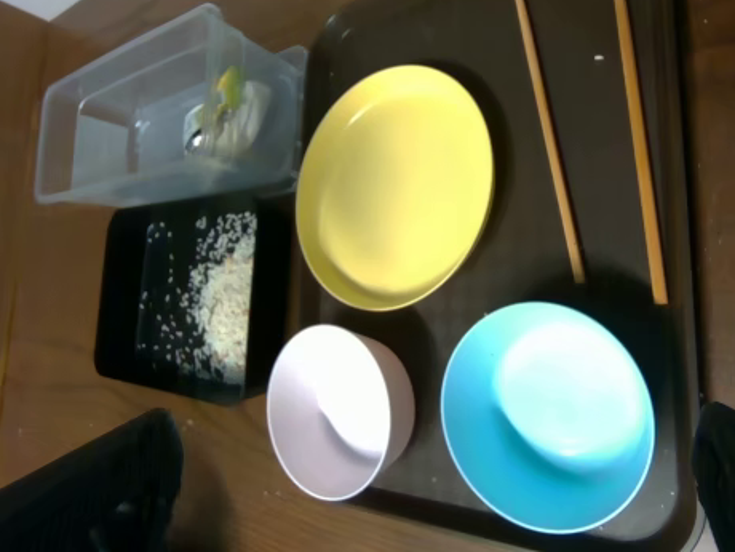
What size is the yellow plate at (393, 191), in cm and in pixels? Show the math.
Actual span ≈ 18.5 cm
Opposite edges: (370, 310), (419, 65)
Span in the image = √((419 − 370)² + (310 − 65)²) = 250 px
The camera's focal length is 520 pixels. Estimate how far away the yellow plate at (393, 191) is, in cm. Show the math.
Depth = focal length × actual span ÷ span in the image = 520 × 18.5 ÷ 250 = 38.5 cm
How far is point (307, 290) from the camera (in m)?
0.448
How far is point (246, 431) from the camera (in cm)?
47.4
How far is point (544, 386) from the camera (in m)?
0.319
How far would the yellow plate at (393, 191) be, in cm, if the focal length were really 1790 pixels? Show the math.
Depth = focal length × actual span ÷ span in the image = 1790 × 18.5 ÷ 250 = 132.5 cm
